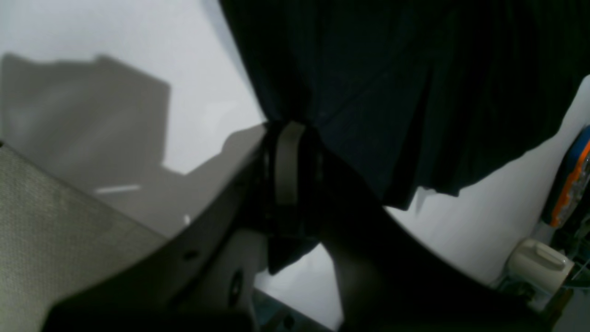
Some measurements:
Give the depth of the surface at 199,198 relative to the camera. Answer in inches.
5.4 inches
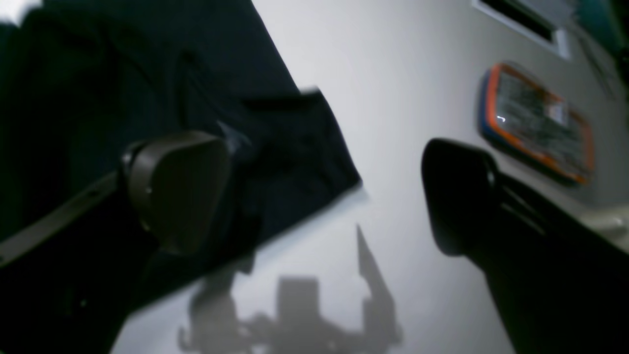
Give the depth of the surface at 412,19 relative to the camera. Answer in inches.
17.2 inches
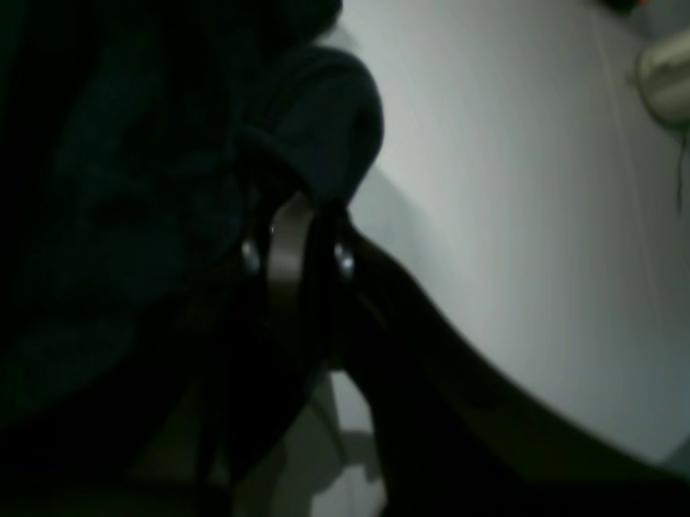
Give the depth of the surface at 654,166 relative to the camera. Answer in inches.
17.0 inches
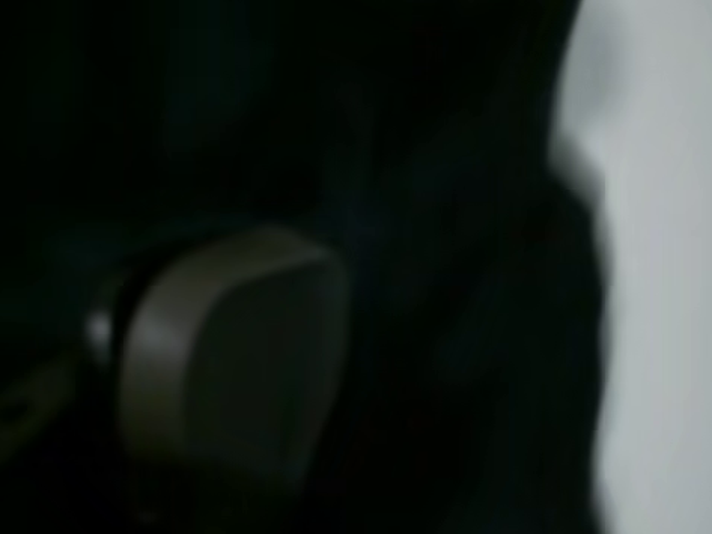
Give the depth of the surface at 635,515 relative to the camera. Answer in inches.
8.6 inches
